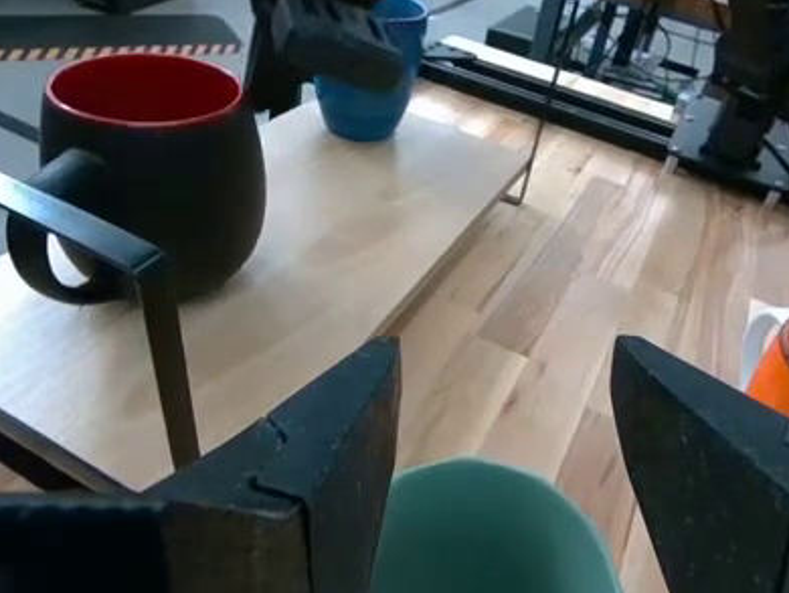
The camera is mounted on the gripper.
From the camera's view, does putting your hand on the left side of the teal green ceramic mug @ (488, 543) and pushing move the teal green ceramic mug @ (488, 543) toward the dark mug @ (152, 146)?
no
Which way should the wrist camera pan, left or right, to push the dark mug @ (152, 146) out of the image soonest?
right
